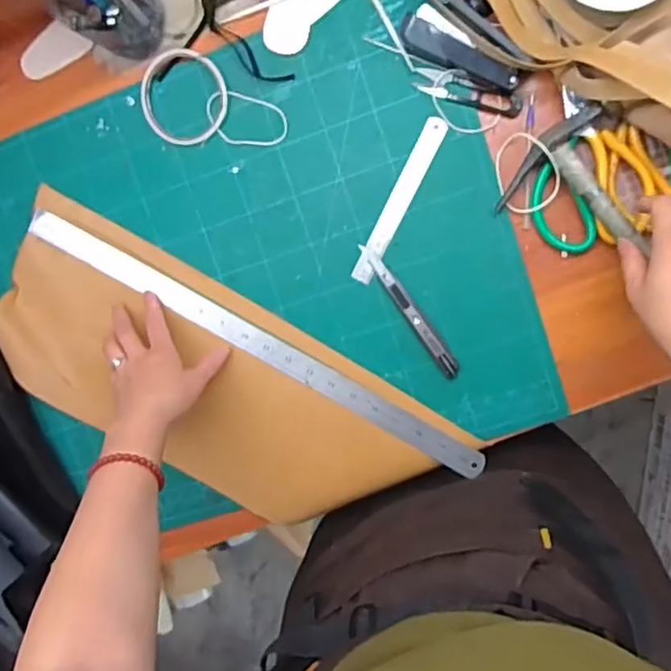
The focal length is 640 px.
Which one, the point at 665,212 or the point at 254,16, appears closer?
the point at 665,212

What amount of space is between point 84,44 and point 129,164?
12.0 centimetres

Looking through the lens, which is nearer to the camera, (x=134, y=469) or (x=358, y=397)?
(x=134, y=469)

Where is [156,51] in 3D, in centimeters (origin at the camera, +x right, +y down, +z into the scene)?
(-17.5, -27.7, 62.6)

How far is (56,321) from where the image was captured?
0.675 meters

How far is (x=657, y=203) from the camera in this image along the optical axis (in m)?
0.516

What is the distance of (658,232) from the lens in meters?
0.505

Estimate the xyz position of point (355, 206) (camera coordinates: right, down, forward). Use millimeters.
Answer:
(19, -126, 627)

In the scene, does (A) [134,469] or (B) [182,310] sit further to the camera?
(B) [182,310]

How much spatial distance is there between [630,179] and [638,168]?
21 mm

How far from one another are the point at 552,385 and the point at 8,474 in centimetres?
57.5

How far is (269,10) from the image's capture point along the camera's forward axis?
0.607 meters

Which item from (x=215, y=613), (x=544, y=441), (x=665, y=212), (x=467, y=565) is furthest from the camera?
(x=215, y=613)

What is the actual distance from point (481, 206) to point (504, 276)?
71 mm

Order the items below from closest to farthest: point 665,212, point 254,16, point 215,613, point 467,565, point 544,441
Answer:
point 467,565 → point 665,212 → point 254,16 → point 544,441 → point 215,613

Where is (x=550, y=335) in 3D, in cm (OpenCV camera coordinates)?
(20.8, 0.0, 62.1)

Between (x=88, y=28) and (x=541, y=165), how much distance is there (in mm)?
424

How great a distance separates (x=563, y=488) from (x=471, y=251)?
23.5cm

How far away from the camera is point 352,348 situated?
2.130ft

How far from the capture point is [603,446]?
1314 mm

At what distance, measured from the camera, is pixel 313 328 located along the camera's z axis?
651 millimetres

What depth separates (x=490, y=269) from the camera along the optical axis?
0.624 m

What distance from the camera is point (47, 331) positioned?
67.6 centimetres
